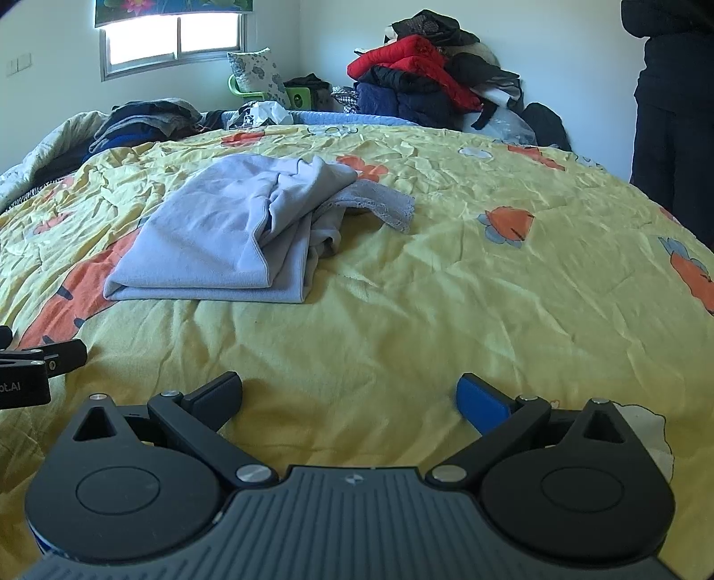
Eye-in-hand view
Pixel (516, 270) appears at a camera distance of 221 mm.
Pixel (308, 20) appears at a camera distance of 2034 mm.
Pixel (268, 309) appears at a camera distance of 185 mm.
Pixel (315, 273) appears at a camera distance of 213 mm.
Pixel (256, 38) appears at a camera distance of 1910 mm.
